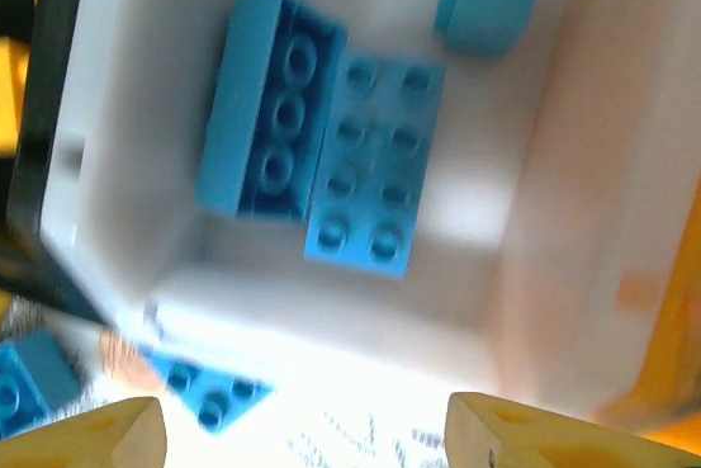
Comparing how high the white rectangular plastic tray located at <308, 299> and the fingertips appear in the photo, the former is higher.
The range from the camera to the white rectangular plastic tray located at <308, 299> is 16.1 centimeters.
